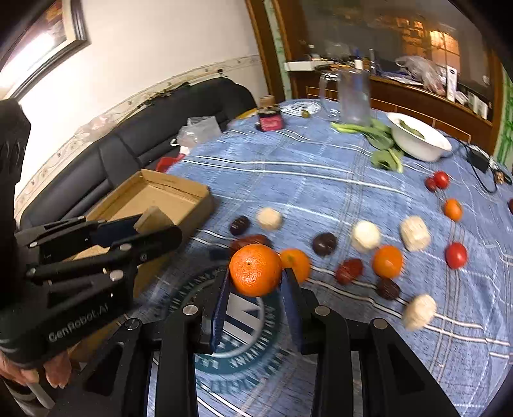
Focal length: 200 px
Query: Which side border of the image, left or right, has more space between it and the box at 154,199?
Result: right
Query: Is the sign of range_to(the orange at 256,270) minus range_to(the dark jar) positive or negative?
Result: negative
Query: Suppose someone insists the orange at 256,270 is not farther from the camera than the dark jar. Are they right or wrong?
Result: right
